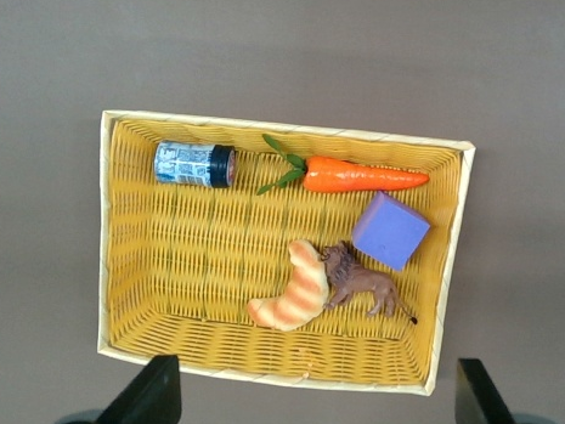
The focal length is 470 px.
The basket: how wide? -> Close to 38.3 centimeters.
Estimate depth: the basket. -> Depth: 57.1 centimeters.
